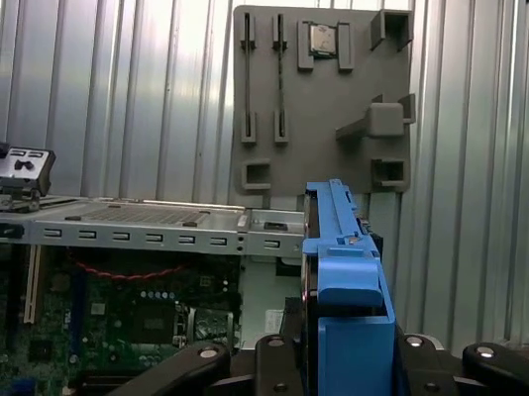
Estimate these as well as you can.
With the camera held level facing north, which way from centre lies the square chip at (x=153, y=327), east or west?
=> West.
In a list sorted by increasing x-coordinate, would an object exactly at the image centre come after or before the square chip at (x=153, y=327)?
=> After.
